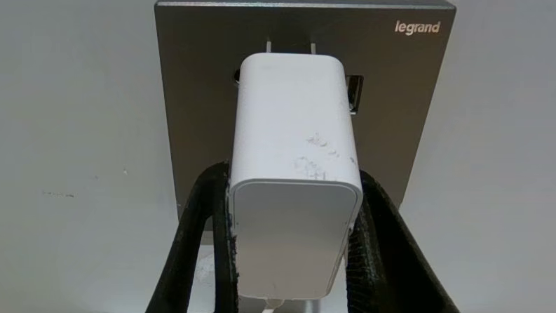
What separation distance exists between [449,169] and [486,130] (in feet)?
0.062

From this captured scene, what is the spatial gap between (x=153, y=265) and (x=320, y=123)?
0.403 ft

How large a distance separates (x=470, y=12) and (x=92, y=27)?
0.114 metres

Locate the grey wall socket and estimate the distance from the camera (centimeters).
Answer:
(407,116), 15.3 centimeters

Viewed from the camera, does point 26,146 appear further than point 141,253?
No

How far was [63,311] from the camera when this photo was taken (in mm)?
216

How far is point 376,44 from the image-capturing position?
0.139m

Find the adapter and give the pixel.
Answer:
[292,149]

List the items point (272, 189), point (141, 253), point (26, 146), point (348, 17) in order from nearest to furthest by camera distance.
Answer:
point (272, 189) < point (348, 17) < point (26, 146) < point (141, 253)

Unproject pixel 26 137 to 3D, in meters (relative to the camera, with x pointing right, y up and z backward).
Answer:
(-0.092, 0.007, -0.161)

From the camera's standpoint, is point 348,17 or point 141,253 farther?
point 141,253

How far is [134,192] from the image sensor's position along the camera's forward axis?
0.579 ft

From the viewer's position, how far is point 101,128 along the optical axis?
0.525 feet

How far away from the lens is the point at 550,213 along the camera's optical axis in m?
0.189

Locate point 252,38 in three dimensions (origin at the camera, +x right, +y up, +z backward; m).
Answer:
(-0.008, 0.034, -0.135)

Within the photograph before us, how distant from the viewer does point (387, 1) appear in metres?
0.136

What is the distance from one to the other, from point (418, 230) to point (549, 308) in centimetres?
9.0

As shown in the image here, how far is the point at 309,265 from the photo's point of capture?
0.391 ft

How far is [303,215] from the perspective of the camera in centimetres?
10.7
